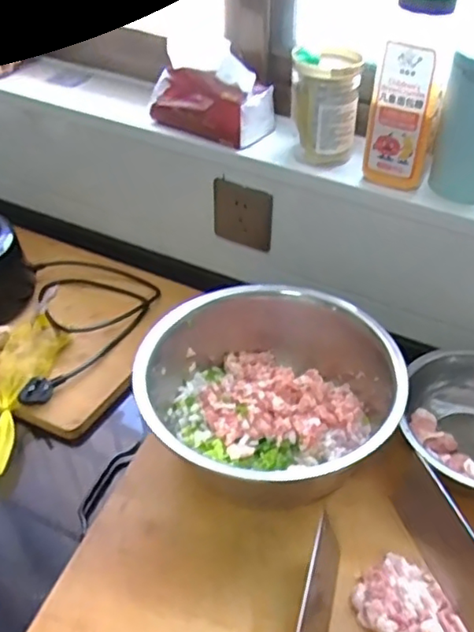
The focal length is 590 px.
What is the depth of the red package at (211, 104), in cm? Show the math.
Edge pixels: (149, 105), (274, 113)
True span ≈ 16.3 cm
Span in the image = √((274 − 149)² + (113 − 105)²) = 125 px
Depth = focal length × true span ÷ span in the image = 590 × 16.3 ÷ 125 = 76.9 cm
